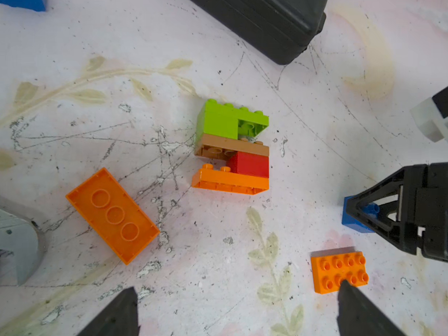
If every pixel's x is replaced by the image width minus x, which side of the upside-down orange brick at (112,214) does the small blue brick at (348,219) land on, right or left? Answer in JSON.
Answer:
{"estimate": "left"}
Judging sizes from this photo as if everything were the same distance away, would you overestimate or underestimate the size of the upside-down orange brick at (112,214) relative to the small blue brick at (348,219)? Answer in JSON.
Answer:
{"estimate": "overestimate"}
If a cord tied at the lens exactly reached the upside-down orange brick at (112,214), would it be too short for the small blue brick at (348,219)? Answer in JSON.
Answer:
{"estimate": "yes"}
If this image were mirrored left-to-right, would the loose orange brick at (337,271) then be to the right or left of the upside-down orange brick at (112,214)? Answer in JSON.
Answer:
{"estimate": "left"}
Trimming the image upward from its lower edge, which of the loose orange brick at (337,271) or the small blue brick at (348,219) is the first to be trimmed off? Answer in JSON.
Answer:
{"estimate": "the loose orange brick"}
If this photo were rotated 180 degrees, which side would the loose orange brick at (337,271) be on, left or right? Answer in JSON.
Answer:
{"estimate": "left"}
